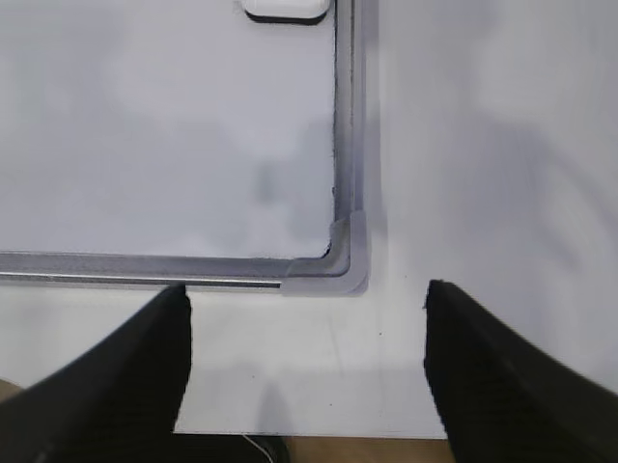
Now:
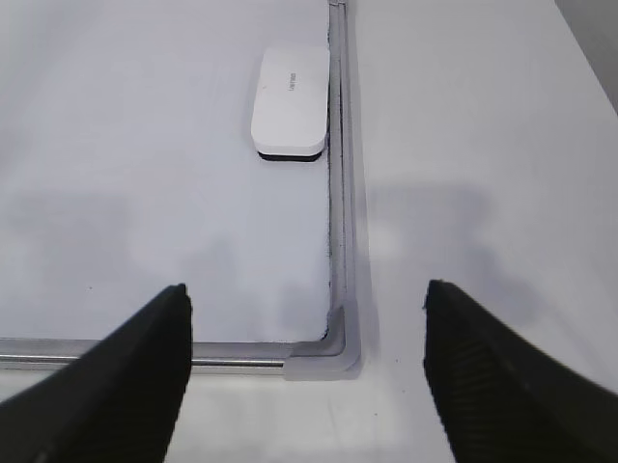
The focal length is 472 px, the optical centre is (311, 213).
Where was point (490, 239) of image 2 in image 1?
[524, 134]
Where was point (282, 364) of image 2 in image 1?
[279, 284]
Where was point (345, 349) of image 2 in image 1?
[350, 269]
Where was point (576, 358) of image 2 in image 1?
[602, 275]
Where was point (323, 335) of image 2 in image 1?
[326, 250]
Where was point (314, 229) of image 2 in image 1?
[316, 119]
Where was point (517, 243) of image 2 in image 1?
[555, 139]
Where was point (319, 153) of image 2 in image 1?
[322, 15]
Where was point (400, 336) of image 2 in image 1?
[410, 250]
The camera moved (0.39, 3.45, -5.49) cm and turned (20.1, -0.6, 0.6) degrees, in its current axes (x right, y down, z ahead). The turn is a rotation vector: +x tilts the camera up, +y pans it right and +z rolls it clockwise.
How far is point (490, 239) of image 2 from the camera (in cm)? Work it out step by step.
Same point in image 1: (524, 134)
Lens distortion: small
With the camera's turn undone = (524, 134) rotated by (-20.1, 0.6, -0.6) degrees = (531, 299)
Parallax in y = 299 - 239 = 60 px
Pixels from centre = 299 - 213 = 86 px
Depth = (focal length · move down - pixels from centre · move ahead) / parallax = (472 · 3.45 - 86 · (-5.49)) / 60 = (1628.4 - (-472.14)) / 60 = 2100.54 / 60 = 35.0 cm
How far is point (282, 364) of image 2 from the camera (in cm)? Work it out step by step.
Same point in image 1: (279, 284)
Lens distortion: small
With the camera's turn undone = (279, 284) rotated by (-20.1, 0.6, -0.6) degrees = (282, 471)
Parallax in y = 471 - 364 = 107 px
Pixels from centre = 471 - 213 = 258 px
Depth = (focal length · move down - pixels from centre · move ahead) / parallax = (472 · 3.45 - 258 · (-5.49)) / 107 = (1628.4 - (-1416.42)) / 107 = 3044.82 / 107 = 28.5 cm
